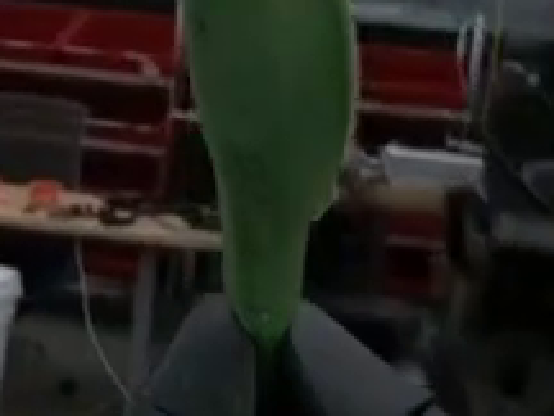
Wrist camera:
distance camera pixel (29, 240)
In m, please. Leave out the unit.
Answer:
2.73
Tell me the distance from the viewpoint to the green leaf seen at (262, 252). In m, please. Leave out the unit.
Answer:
0.09
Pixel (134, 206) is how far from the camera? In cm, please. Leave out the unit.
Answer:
284
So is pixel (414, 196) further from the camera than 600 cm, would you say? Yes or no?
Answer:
no
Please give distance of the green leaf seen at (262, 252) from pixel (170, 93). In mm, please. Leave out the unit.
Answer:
3604
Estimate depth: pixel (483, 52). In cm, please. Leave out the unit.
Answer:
435
